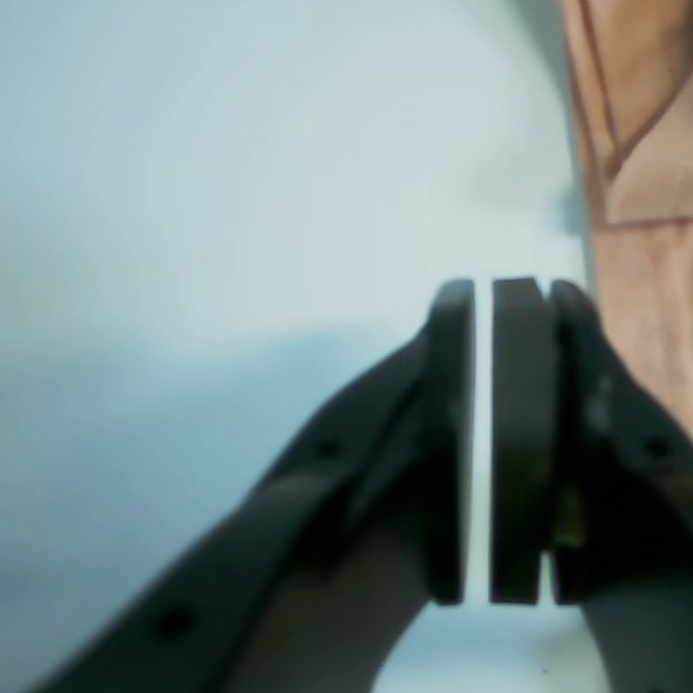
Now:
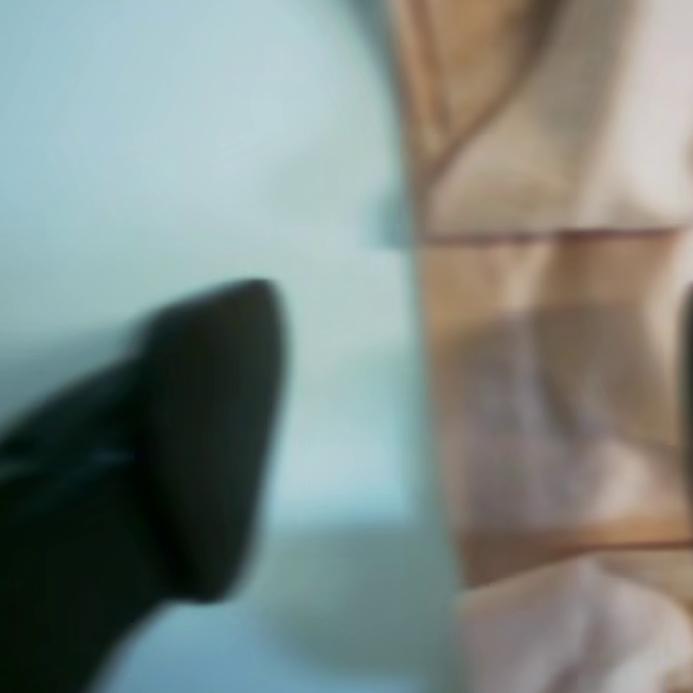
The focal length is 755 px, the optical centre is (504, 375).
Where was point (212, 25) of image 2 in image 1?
[416, 60]
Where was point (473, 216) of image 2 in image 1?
[639, 207]
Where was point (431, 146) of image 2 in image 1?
[603, 148]
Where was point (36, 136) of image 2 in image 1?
[282, 162]
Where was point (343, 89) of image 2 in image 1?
[524, 103]
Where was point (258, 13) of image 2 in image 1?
[452, 46]
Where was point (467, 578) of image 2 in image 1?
hidden
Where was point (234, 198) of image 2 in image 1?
[439, 201]
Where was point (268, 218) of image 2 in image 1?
[467, 216]
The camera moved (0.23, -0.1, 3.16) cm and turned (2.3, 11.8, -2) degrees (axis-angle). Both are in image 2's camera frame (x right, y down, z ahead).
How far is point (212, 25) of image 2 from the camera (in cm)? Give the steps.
In image 1: (416, 60)
Lens distortion: small
Without the rotation = (416, 60) rotated by (-2.3, -11.8, 2) degrees = (266, 76)
Parallax in x = 266 - 212 = 54 px
Pixels from centre = 266 - 504 = -238 px
Depth = (focal length * move right - pixels from centre * move ahead) / parallax = (755 * 0.23 - (-238) * 3.16) / 54 = (173.65 - (-752.08)) / 54 = 925.73 / 54 = 17.1 cm
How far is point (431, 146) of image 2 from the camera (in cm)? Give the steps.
In image 1: (603, 148)
Lens distortion: small
Without the rotation = (603, 148) rotated by (-2.3, -11.8, 2) degrees = (454, 183)
Parallax in y = 183 - 146 = 37 px
Pixels from centre = 183 - 375 = -192 px
Depth = (focal length * move down - pixels from centre * move ahead) / parallax = (755 * (-0.1) - (-192) * 3.16) / 37 = (-75.5 - (-606.72)) / 37 = 531.22 / 37 = 14.4 cm
